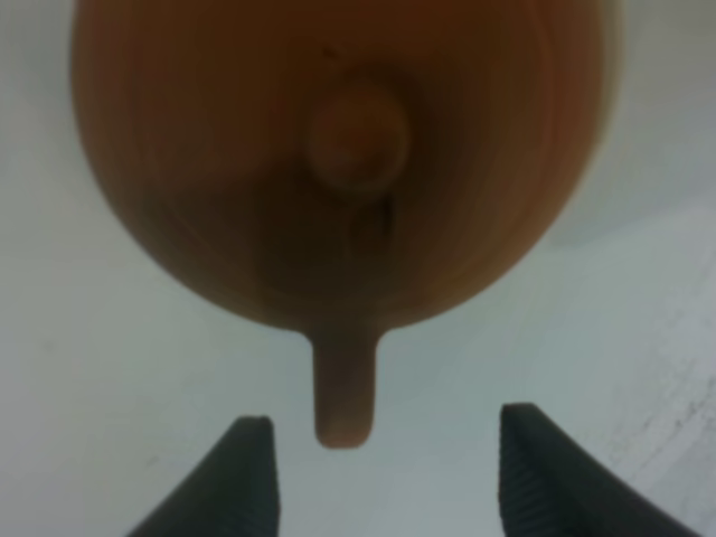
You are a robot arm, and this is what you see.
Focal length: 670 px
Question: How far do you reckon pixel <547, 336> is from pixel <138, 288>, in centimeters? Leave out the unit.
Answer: 11.1

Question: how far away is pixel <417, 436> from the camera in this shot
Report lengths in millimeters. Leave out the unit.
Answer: 197

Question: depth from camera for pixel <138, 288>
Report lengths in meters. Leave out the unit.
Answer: 0.178

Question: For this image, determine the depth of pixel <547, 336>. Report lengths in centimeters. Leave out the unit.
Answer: 18.4

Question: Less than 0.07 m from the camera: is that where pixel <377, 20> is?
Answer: No.

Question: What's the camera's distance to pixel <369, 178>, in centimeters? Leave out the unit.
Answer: 15.3

